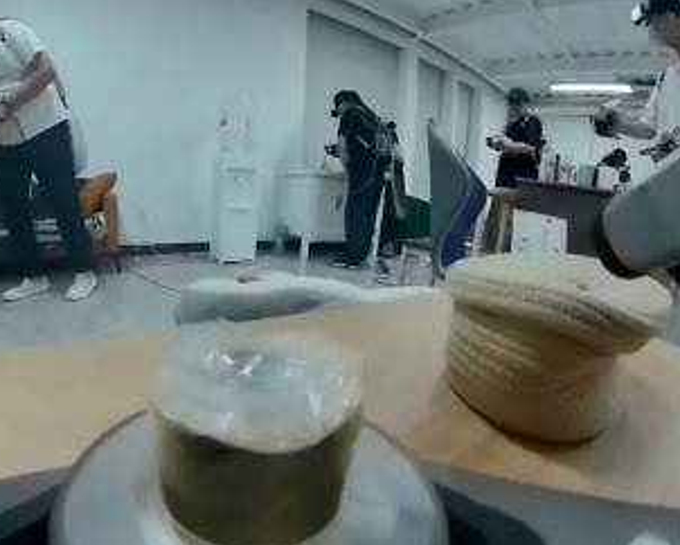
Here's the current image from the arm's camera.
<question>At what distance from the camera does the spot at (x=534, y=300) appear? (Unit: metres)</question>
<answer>0.191 metres</answer>
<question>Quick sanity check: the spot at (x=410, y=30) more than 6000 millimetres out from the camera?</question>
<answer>Nope</answer>
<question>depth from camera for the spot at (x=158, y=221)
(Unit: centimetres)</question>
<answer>264.9 centimetres</answer>
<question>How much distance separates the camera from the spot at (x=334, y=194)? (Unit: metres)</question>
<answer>3.262 metres</answer>
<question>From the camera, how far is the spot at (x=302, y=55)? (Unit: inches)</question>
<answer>126.8 inches</answer>
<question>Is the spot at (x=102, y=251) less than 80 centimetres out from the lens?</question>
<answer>Nope</answer>
